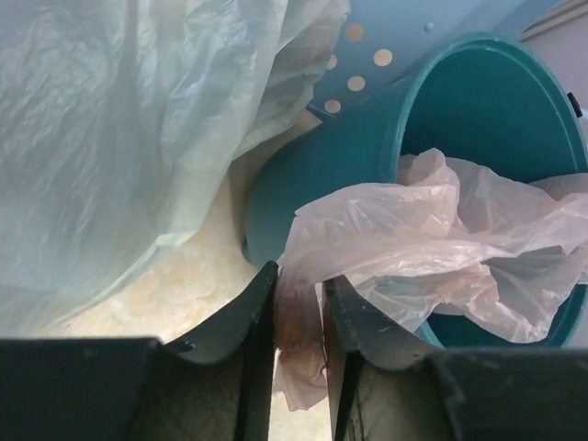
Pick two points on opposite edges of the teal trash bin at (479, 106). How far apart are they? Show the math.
Physical size ≈ 28.3 cm
Edges: (255, 181), (563, 92)
Size in the image = sqrt((563 - 255)^2 + (181 - 92)^2) = 321 px
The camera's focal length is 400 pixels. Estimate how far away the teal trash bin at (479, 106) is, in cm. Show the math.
Depth = focal length * physical size / size in the image = 400 * 28.3 / 321 = 35.3 cm
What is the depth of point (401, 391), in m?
0.05
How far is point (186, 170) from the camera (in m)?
0.28
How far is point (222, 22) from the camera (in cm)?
23.4
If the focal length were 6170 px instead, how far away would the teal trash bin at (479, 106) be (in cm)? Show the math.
Depth = focal length * physical size / size in the image = 6170 * 28.3 / 321 = 544.0 cm
